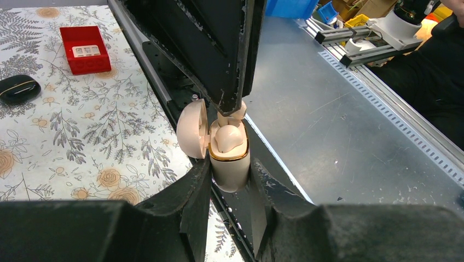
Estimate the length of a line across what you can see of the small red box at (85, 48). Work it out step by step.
Actual span ~ 6.6 cm
Endpoints: (66, 53), (104, 44)
Span in pixels = sqrt((104 - 66)**2 + (53 - 44)**2) = 39 px
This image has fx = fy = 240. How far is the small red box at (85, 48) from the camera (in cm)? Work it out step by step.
Depth = focal length * actual span / span in pixels = 240 * 6.6 / 39 = 40.6 cm
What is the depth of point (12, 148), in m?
0.318
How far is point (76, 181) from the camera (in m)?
0.313
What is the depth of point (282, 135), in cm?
44.7
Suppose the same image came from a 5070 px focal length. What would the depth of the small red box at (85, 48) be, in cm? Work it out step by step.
Depth = focal length * actual span / span in pixels = 5070 * 6.6 / 39 = 858.0 cm
